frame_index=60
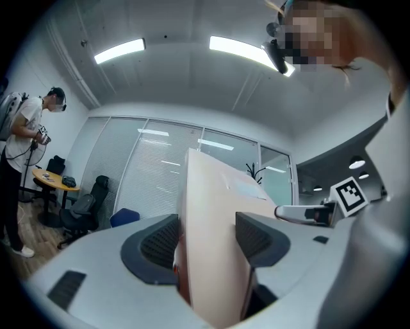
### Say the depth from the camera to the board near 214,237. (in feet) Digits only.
0.3

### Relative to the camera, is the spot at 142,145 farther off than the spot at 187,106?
No

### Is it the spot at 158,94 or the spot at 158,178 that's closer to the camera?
spot at 158,178

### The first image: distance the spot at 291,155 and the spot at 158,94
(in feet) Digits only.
10.7

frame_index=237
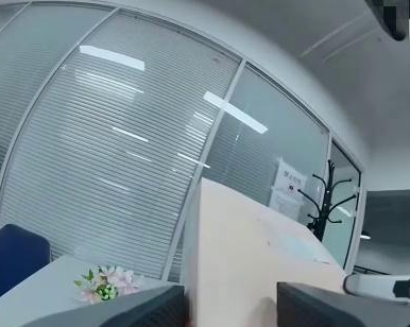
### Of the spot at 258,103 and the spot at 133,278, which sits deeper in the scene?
spot at 258,103

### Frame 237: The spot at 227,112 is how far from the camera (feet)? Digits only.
3.4

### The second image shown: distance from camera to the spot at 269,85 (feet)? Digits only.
4.0

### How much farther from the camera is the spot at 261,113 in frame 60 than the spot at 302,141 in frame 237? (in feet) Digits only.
2.4

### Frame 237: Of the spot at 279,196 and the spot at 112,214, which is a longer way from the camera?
spot at 279,196

